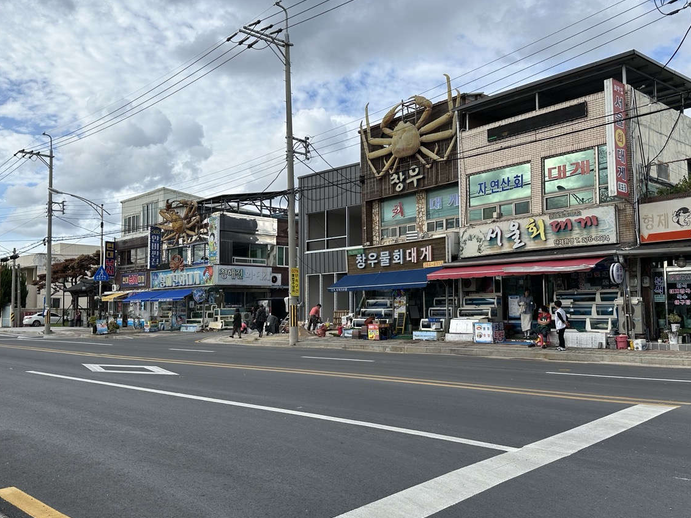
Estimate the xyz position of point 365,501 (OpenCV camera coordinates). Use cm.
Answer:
(16, 193, 474)

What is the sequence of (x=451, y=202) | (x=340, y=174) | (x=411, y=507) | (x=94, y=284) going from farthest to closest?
1. (x=94, y=284)
2. (x=340, y=174)
3. (x=451, y=202)
4. (x=411, y=507)

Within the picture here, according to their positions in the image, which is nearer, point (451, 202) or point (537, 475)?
point (537, 475)

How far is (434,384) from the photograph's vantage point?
1096 centimetres

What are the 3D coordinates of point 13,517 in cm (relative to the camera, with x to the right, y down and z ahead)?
(-258, 201, 471)

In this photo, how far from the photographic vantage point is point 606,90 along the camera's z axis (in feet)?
65.3

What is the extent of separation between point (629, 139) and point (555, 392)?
13706 millimetres

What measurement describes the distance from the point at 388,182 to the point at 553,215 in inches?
348

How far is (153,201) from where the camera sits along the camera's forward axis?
207 ft

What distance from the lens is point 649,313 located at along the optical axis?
19.1 meters

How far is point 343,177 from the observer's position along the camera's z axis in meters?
31.8

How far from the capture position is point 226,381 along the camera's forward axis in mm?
11868

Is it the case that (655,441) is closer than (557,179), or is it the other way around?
(655,441)

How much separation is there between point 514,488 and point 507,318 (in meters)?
18.9

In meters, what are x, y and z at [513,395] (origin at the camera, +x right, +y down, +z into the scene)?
(2.70, 2.19, 9.46)

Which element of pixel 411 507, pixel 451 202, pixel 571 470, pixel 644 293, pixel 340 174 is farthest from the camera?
pixel 340 174

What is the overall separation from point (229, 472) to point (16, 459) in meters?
2.53

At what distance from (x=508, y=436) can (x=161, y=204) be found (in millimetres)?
59327

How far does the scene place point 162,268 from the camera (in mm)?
45042

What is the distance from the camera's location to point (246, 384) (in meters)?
11.4

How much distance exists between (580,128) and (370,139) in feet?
35.3

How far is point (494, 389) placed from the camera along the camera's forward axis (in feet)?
33.7

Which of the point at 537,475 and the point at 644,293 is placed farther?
the point at 644,293
